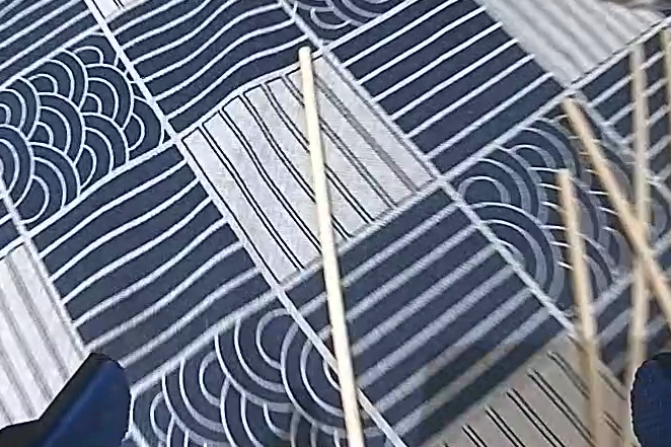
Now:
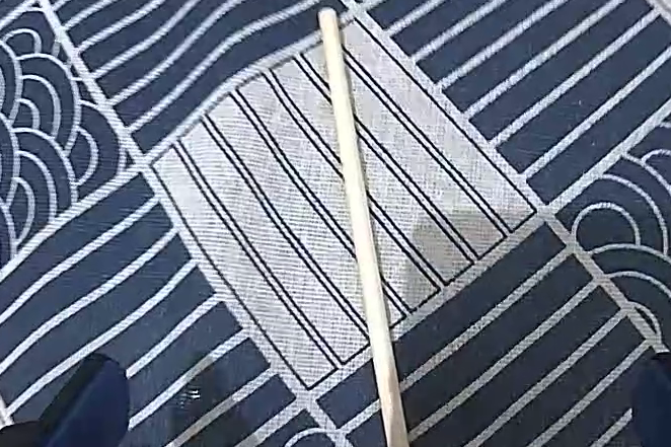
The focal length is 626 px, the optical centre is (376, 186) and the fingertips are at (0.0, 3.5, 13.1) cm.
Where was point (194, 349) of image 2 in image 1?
[205, 254]
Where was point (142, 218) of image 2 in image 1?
[175, 172]
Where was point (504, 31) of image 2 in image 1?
[422, 66]
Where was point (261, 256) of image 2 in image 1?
[253, 198]
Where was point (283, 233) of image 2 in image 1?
[269, 185]
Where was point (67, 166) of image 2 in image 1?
[123, 138]
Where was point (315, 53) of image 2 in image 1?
[295, 75]
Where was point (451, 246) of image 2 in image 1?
[378, 198]
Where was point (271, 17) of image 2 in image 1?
[266, 51]
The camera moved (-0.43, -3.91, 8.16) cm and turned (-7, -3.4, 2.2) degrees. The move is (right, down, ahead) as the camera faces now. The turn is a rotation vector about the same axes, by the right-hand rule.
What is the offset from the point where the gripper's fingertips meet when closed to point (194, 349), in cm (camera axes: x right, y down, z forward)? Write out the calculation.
Match in image 1: (205, 254)
Lens distortion: small
Corrected for the turn = (205, 254) rotated by (7, 3.4, -2.2) degrees = (247, 183)
Disparity in y = 183 − 349 = -166 px
Pixels from centre = 183 − 186 = -3 px
Depth = (focal length × move down − pixels from centre × move ahead) ÷ disparity = (626 × (-3.91) − (-3) × 8.16) ÷ (-166) = (-2447.66 − (-24.48)) ÷ (-166) = -2423.18 ÷ (-166) = 14.6 cm
Right of the camera ≈ -4.5 cm
Down from the camera ≈ 4.0 cm
Offset = (right, down, depth) − fingertips = (-4.5, 4.0, 14.6) − (0.0, 3.5, 13.1) = (-4.5, 0.5, 1.5) cm
Would the fingertips close on that exact spot? maybe
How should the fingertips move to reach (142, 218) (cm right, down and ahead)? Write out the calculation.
Match in image 1: (175, 172)
Lens distortion: small
Corrected for the turn = (175, 172) rotated by (7, 3.4, -2.2) degrees = (212, 103)
Disparity in y = 103 − 218 = -115 px
Pixels from centre = 103 − 186 = -83 px
Depth = (focal length × move down − pixels from centre × move ahead) ÷ disparity = (626 × (-3.91) − (-83) × 8.16) ÷ (-115) = (-2447.66 − (-677.28)) ÷ (-115) = -1770.38 ÷ (-115) = 15.4 cm
Right of the camera ≈ -6.1 cm
Down from the camera ≈ 0.8 cm
Offset = (right, down, depth) − fingertips = (-6.1, 0.8, 15.4) − (0.0, 3.5, 13.1) = (-6.1, -2.7, 2.3) cm
Would the fingertips close on that exact spot? no
